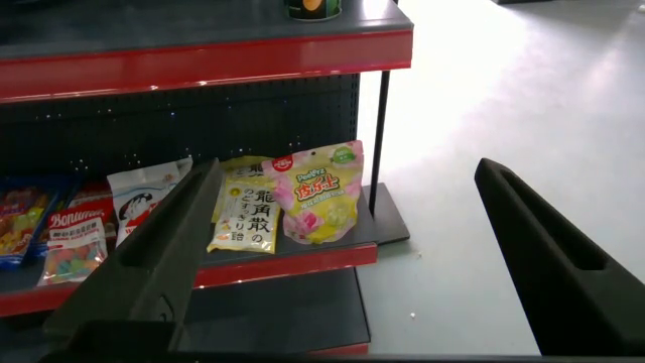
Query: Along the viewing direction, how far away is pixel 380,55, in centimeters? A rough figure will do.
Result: Depth: 36 cm.
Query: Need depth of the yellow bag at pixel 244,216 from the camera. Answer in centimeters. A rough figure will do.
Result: Around 68 cm.
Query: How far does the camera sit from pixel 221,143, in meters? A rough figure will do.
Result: Its depth is about 0.80 m.
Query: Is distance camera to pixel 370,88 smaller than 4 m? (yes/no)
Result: yes
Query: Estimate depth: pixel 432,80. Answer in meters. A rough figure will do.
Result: The depth is 2.03 m.
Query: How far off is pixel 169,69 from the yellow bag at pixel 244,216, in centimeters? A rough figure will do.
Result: That's roughly 40 cm.
